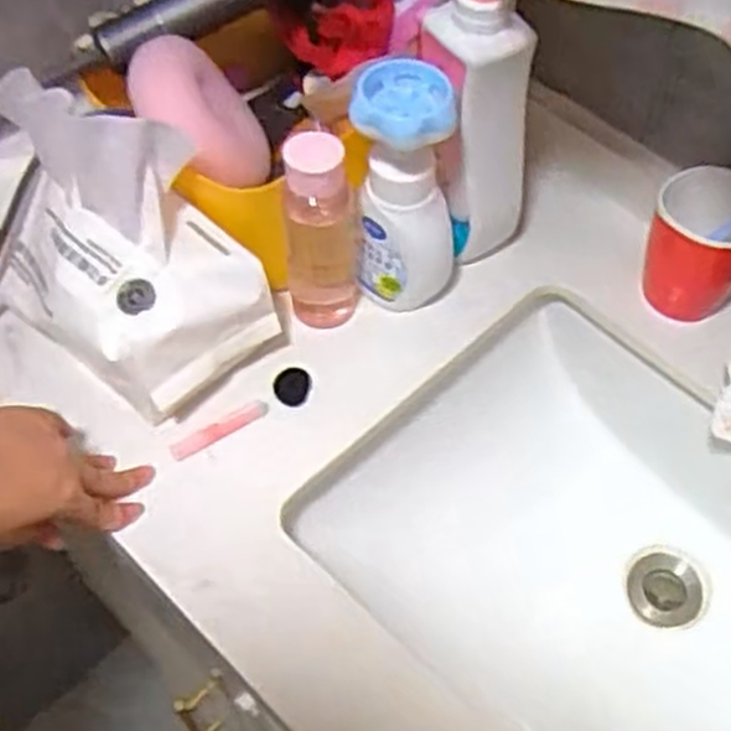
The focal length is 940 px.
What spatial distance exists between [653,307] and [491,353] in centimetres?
13.9

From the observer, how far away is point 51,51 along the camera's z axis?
717 millimetres

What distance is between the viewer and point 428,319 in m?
0.723

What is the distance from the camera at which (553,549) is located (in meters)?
0.781

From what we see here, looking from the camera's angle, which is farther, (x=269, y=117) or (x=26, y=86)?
(x=269, y=117)

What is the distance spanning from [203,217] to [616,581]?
43.6cm

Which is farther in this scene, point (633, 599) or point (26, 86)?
point (633, 599)

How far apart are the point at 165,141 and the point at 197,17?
158 mm

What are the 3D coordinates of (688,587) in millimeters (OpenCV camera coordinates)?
(263, 181, 753)

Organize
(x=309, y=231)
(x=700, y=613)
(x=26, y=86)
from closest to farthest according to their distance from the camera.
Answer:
(x=26, y=86), (x=309, y=231), (x=700, y=613)

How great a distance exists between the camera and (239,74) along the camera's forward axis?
0.796 meters

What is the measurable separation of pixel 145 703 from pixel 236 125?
3.121 feet

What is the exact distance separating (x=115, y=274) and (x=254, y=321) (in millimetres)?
94

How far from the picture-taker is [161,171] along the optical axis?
629 millimetres

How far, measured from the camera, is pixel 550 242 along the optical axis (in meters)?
0.774

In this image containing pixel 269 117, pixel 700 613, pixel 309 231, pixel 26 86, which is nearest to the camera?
pixel 26 86

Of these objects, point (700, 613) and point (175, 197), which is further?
point (700, 613)

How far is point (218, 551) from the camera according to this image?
611 millimetres

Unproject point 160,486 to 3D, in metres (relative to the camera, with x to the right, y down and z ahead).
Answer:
(-0.134, 0.079, 0.645)

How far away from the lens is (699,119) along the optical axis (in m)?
0.715

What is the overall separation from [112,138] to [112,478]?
214 mm

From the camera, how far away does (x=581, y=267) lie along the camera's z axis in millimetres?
754

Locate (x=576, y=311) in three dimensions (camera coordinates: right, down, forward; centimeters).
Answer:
(17.4, -4.4, 75.8)
